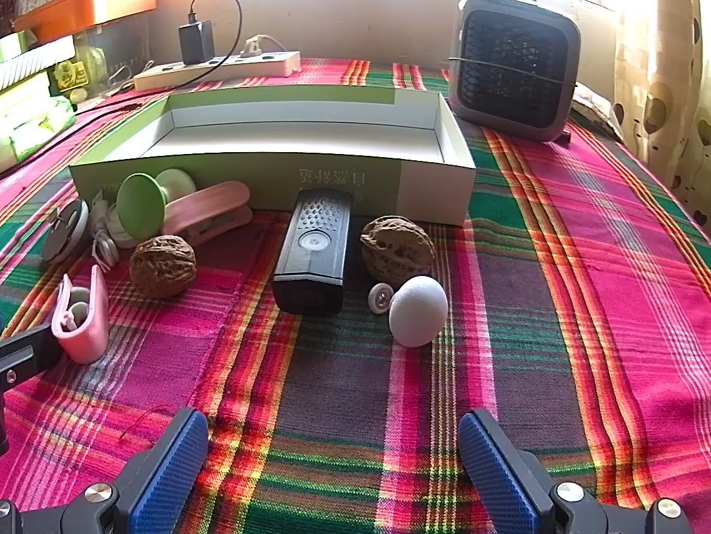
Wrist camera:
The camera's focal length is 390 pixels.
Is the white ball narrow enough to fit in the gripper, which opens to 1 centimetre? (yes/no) no
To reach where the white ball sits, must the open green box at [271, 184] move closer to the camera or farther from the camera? closer
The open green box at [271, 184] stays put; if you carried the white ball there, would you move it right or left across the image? left
